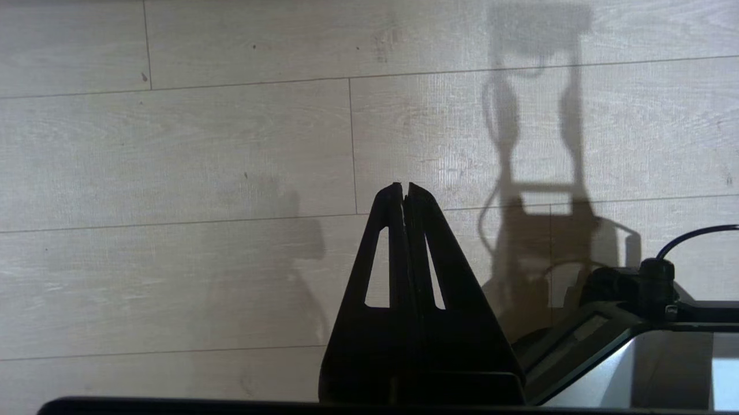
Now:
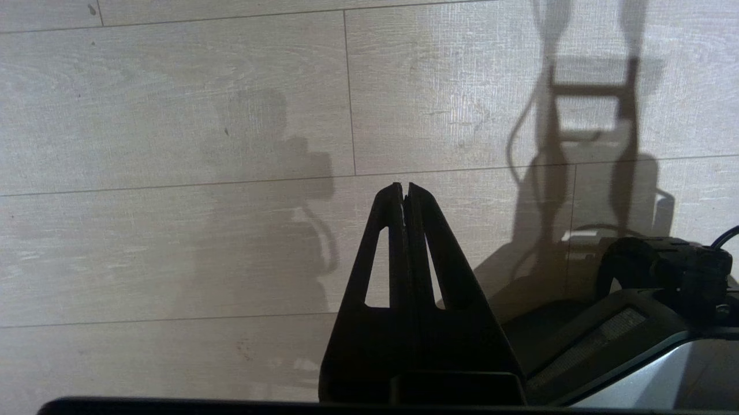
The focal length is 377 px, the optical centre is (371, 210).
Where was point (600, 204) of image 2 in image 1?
[575, 241]
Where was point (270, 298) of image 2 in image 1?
[275, 329]
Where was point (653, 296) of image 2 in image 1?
[617, 305]
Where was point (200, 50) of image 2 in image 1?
[229, 108]
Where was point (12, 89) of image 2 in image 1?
[68, 139]
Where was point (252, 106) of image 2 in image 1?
[269, 154]
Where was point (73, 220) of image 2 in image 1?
[100, 253]
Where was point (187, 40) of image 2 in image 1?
[219, 100]
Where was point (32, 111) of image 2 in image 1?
[81, 157]
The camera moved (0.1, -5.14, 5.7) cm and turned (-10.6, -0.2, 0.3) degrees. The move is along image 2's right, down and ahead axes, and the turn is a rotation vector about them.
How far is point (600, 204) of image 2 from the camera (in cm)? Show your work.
In image 1: (575, 241)
Lens distortion: small
Without the rotation = (575, 241) rotated by (10.6, 0.2, -0.3) degrees = (577, 170)
Disparity in y = 170 − 204 = -34 px
Pixels from centre = 170 − 210 = -40 px
Depth = (focal length × move down − pixels from centre × move ahead) ÷ disparity = (377 × (-5.14) − (-40) × 5.7) ÷ (-34) = (-1937.78 − (-228)) ÷ (-34) = -1709.78 ÷ (-34) = 50.3 cm
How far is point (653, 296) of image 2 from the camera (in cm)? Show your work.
In image 1: (617, 305)
Lens distortion: small
Without the rotation = (617, 305) rotated by (10.6, 0.2, -0.3) degrees = (612, 232)
Disparity in y = 232 − 296 = -64 px
Pixels from centre = 232 − 210 = 22 px
Depth = (focal length × move down − pixels from centre × move ahead) ÷ disparity = (377 × (-5.14) − 22 × 5.7) ÷ (-64) = (-1937.78 − 125.4) ÷ (-64) = -2063.18 ÷ (-64) = 32.2 cm
